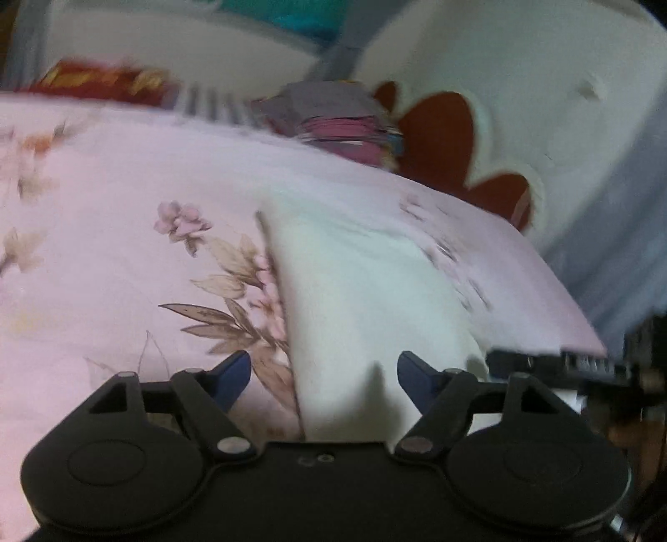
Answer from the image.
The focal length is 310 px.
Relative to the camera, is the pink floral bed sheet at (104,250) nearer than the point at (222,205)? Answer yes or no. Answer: Yes.
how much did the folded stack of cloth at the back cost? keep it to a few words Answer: can't tell from a photo
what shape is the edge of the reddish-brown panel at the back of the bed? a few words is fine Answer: scalloped, like rounded petals
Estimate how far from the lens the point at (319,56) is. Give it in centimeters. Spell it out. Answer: One hundred fifty centimetres.
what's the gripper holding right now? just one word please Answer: nothing
